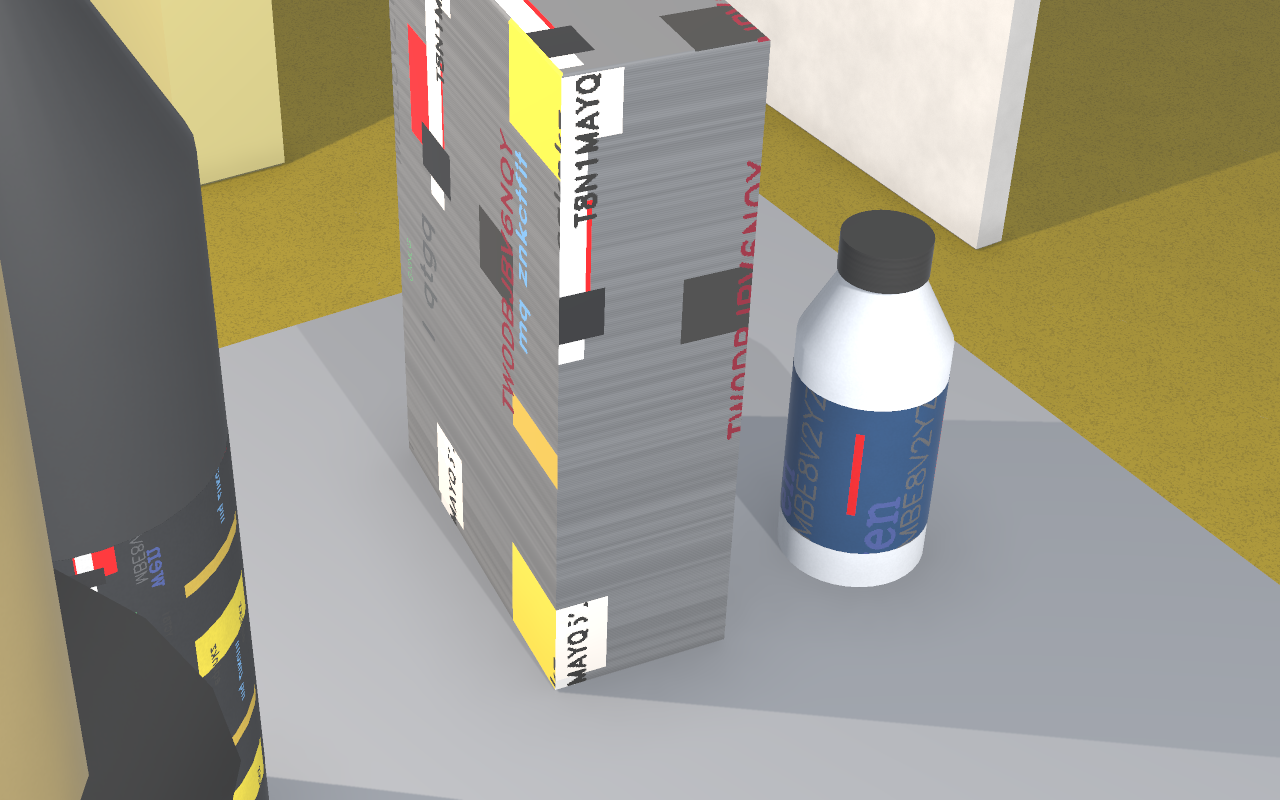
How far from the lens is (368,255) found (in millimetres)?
1998

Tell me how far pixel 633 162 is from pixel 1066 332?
145.4 centimetres

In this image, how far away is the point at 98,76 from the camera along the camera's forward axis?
41.1 centimetres

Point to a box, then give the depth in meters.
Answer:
[582, 304], 0.552 meters

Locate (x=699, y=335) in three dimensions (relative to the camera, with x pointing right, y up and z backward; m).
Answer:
(0.017, 0.019, -0.577)

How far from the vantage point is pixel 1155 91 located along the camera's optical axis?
234.9 cm

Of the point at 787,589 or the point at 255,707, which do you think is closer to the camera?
the point at 255,707

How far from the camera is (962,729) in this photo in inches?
24.72

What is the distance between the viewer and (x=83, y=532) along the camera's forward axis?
17.45 inches

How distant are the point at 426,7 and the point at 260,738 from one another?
221 mm

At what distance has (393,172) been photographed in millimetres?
2135

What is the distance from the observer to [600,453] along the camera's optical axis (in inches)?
23.08

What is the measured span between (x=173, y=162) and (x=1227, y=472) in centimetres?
146.9

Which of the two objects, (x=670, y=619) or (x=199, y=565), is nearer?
(x=199, y=565)

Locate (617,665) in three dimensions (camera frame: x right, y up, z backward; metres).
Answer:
(-0.007, -0.086, -0.641)

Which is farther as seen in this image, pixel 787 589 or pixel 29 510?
pixel 787 589

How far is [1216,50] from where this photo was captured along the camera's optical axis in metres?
2.445

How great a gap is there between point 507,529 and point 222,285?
1361 millimetres
